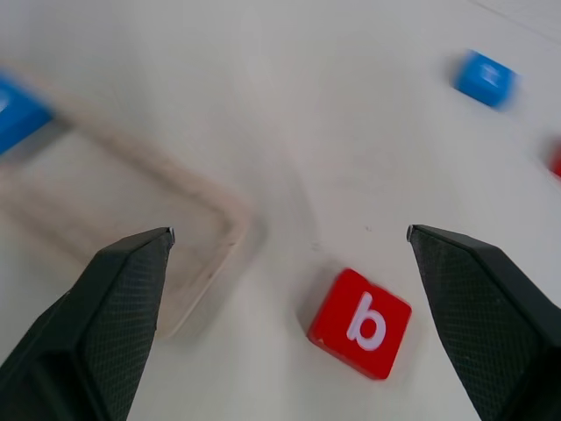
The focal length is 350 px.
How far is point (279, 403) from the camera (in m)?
0.118
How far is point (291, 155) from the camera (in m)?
0.167
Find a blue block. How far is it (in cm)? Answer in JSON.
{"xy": [484, 79], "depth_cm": 20.2}
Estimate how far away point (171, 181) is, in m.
0.149
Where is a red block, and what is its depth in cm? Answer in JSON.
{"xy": [359, 324], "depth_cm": 12.9}
